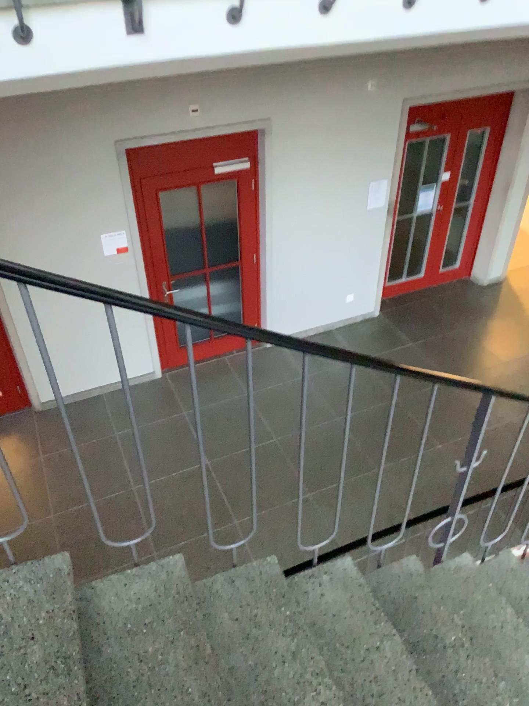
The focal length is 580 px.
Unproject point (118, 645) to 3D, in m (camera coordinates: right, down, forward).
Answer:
(-0.37, 0.76, 1.47)

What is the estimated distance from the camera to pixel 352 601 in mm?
1952

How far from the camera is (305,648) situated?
167cm

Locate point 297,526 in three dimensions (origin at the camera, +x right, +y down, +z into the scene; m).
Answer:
(0.13, 0.68, 2.19)

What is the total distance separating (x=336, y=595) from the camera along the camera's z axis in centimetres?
195

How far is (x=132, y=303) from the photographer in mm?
1034

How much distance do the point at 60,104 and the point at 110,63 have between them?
3147 millimetres

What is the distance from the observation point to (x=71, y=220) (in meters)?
4.86

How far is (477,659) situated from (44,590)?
4.68 ft

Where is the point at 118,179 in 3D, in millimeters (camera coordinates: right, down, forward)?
(-1208, -1384, 4848)

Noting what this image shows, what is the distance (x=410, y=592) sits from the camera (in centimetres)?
212

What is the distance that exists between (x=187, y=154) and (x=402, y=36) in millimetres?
3366

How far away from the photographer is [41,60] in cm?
150

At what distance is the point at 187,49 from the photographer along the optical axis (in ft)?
5.31

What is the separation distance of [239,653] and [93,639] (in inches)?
15.4

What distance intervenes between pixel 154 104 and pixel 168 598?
408 cm

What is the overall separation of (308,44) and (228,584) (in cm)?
164

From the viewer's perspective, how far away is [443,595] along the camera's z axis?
2.19 metres
